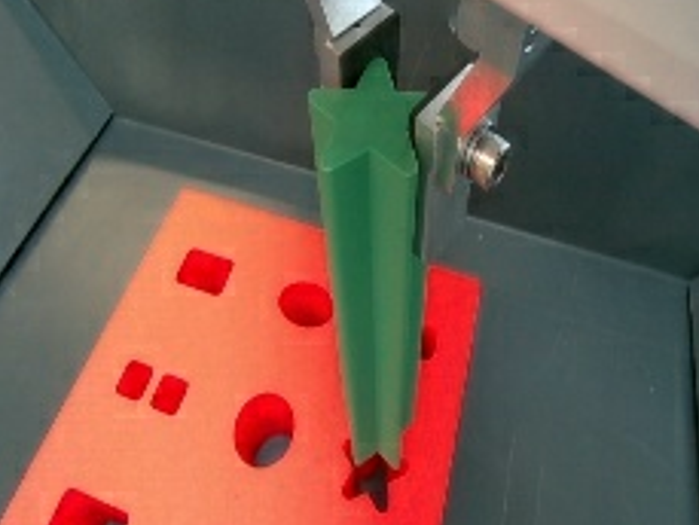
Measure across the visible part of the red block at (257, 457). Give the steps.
Actual size ≈ 23.1 cm
Endpoints: (55, 422), (446, 490)
Size in pixels = √((446 - 55)² + (490 - 422)²) = 397 px
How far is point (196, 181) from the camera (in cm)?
43.1
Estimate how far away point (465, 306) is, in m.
0.32
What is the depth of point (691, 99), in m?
0.06
